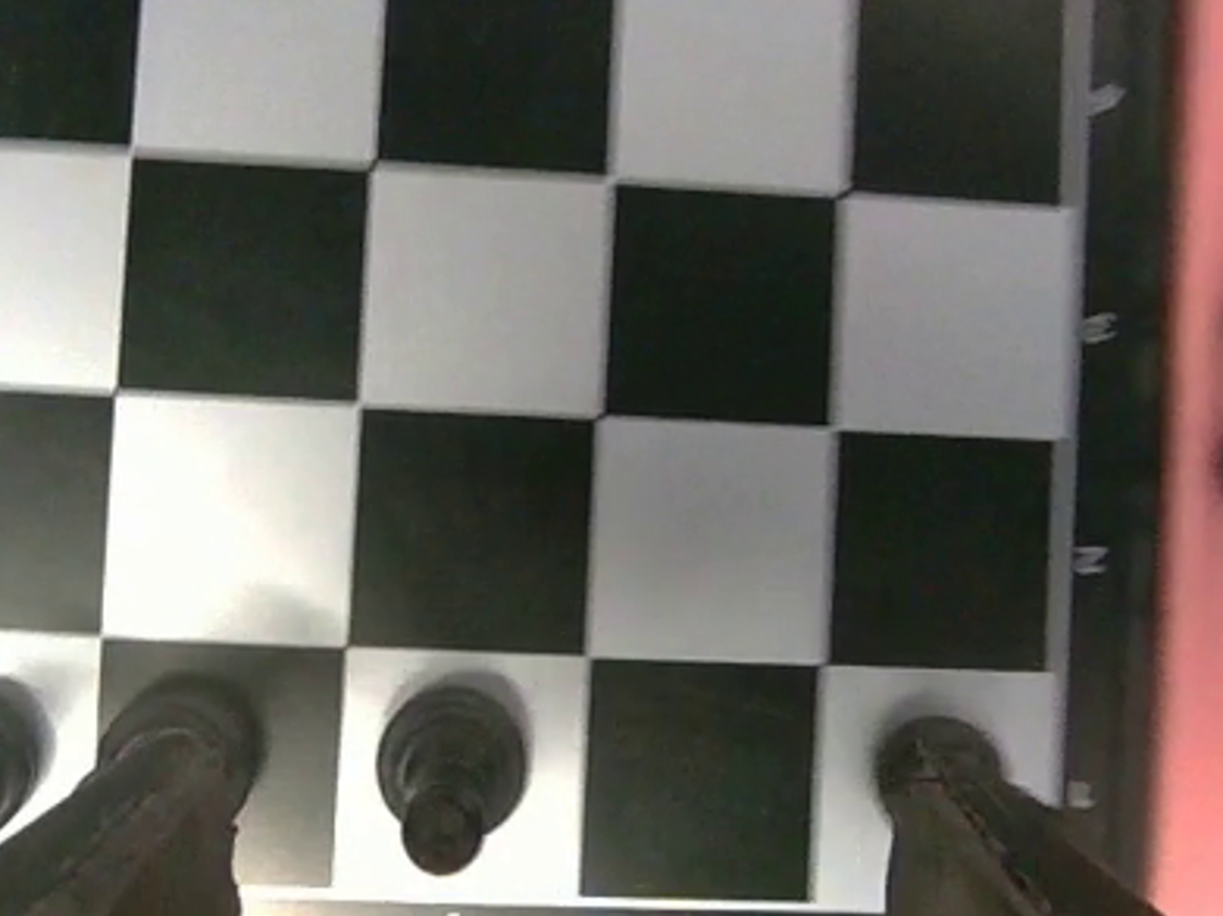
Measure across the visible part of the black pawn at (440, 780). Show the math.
Actual size: about 1.8 cm
Edge pixels: (380, 780), (523, 780)
Size in pixels = 523 - 380 = 143 px
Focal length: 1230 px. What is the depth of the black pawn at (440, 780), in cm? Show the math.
Depth = focal length * actual size / size in pixels = 1230 * 1.8 / 143 = 15.5 cm
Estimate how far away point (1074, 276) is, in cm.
16.7
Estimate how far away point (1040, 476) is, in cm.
16.6
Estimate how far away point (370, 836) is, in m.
0.159
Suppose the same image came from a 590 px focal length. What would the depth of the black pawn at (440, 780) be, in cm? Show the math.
Depth = focal length * actual size / size in pixels = 590 * 1.8 / 143 = 7.4 cm
